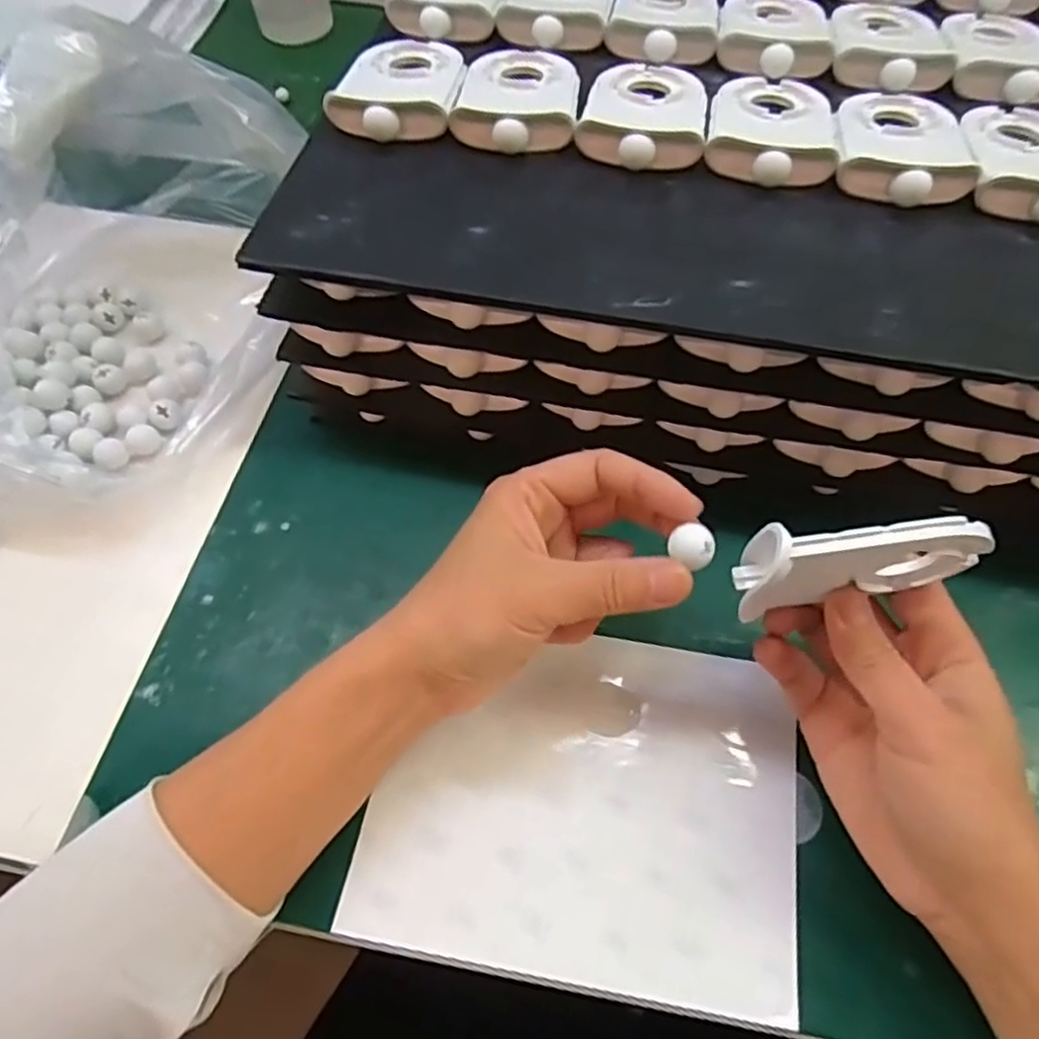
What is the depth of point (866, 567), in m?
0.236
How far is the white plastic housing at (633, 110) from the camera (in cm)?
34.1
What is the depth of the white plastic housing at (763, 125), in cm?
33.5
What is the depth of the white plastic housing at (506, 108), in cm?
34.9
